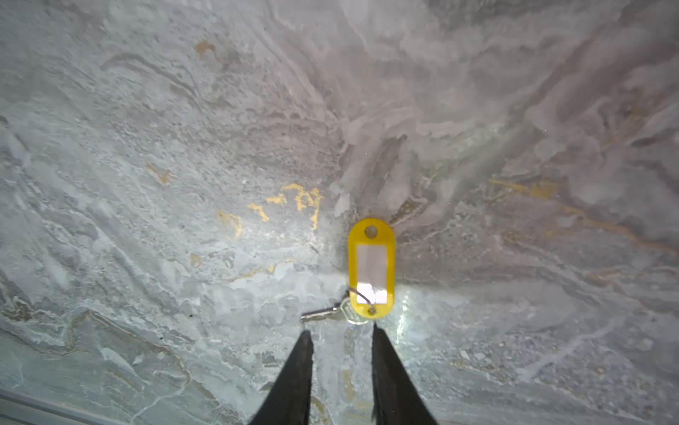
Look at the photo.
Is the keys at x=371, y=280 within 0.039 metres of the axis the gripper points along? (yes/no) Yes.
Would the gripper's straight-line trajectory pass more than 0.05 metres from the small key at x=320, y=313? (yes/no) No.
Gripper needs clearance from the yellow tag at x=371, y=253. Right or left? Left.
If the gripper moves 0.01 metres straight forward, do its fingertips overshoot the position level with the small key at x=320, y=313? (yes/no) No.
